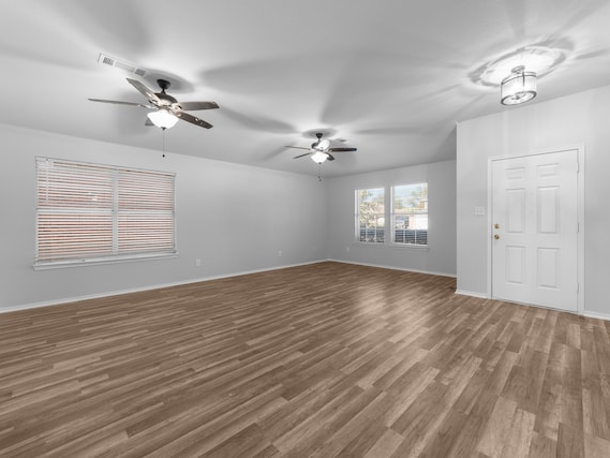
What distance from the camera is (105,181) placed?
4.93 m

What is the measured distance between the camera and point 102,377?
226 cm

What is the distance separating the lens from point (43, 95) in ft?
10.4

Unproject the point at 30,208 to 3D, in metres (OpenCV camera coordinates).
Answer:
(-4.09, -0.31, 4.30)

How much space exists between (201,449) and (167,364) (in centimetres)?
114

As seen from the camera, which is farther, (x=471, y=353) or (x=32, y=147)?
(x=32, y=147)

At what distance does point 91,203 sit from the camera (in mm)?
4802

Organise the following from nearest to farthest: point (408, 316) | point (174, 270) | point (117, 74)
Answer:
point (117, 74)
point (408, 316)
point (174, 270)

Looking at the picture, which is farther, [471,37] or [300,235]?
[300,235]

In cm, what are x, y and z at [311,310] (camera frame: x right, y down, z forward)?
(10, 112, 377)

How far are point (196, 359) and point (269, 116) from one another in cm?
303

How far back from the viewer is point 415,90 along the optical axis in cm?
303

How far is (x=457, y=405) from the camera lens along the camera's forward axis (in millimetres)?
1740

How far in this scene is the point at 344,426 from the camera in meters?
1.60

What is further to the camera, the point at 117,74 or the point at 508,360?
the point at 117,74

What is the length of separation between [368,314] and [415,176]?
14.6 ft

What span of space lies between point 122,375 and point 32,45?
8.93ft

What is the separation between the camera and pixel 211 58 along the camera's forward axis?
2.49m

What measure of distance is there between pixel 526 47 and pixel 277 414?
136 inches

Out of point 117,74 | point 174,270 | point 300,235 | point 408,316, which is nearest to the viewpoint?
point 117,74

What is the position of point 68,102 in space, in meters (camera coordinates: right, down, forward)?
(-2.76, -1.48, 3.34)

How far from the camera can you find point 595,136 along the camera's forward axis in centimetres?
313

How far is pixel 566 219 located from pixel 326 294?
3.44 m
